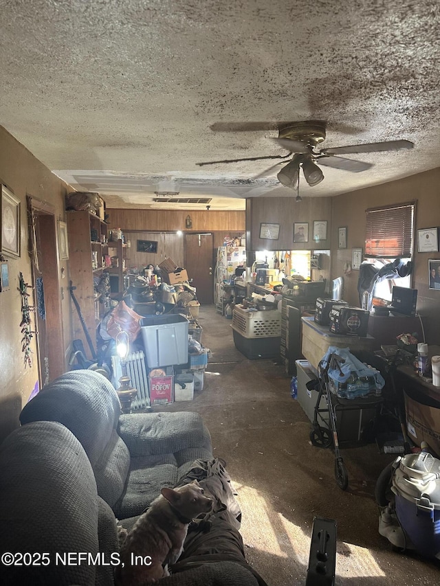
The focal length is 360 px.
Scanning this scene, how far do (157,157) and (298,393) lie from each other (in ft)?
9.28

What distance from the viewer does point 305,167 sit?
7.30 feet

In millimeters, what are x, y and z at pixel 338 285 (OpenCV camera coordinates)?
(1578, -101, 4750)

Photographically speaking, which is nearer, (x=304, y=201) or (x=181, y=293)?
(x=304, y=201)

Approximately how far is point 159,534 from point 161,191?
409 cm

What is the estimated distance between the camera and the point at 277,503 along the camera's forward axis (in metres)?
2.49

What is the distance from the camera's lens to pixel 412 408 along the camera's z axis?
2.77 metres

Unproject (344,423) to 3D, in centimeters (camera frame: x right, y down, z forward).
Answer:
(107, 113, 309)

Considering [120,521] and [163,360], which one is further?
[163,360]

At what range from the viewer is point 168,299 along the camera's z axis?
5.95m

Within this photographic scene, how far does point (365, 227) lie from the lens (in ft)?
14.3

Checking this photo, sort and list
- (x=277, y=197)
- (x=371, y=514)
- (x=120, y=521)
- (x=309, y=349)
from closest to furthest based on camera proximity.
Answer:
(x=120, y=521), (x=371, y=514), (x=309, y=349), (x=277, y=197)

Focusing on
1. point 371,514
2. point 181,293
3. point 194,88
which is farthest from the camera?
point 181,293

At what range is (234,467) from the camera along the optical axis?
9.46 ft

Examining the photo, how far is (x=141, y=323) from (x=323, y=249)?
9.24 ft

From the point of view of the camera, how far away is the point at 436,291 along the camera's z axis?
321cm

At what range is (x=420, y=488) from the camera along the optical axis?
6.56 feet

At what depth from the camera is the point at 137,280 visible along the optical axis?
6.84m

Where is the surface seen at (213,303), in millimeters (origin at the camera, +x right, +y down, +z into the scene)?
(-186, 293, 10141)

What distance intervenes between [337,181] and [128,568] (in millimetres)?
3772

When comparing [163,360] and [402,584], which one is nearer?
[402,584]

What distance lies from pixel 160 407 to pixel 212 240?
6.36m

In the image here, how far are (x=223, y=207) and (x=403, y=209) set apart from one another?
520cm
